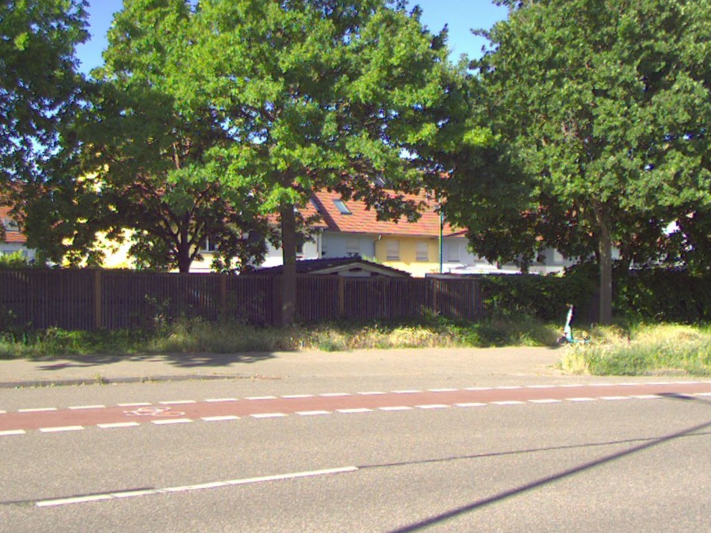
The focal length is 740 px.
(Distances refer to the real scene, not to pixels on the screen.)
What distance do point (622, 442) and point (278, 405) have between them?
172 inches

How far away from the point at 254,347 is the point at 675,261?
24.0 metres

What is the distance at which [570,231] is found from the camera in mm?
37298

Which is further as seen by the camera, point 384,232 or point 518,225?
point 384,232

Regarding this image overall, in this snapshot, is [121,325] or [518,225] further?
[518,225]

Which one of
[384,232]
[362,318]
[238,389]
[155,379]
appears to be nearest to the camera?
[238,389]

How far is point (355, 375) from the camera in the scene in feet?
47.5

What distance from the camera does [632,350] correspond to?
58.7 ft

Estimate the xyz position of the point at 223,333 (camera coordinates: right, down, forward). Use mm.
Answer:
(-3635, 1751, 19773)

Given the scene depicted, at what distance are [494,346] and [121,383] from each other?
11.4 meters

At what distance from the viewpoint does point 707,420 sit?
9816mm

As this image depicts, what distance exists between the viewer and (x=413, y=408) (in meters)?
10.3

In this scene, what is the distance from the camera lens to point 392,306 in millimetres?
25330

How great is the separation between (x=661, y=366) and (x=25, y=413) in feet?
46.5

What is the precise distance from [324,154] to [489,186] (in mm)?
5703

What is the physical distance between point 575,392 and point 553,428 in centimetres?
394

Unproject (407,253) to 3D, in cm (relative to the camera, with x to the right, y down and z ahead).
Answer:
(348, -89, 5281)

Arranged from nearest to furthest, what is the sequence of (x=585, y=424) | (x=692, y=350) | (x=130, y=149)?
(x=585, y=424) → (x=130, y=149) → (x=692, y=350)

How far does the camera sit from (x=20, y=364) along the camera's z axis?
13699 millimetres

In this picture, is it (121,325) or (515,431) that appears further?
(121,325)

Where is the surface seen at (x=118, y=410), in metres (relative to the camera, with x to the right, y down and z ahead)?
(-3.17, 1.85, 9.45)

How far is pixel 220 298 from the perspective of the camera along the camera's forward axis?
73.2 feet

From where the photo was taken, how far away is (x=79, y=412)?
30.0 feet
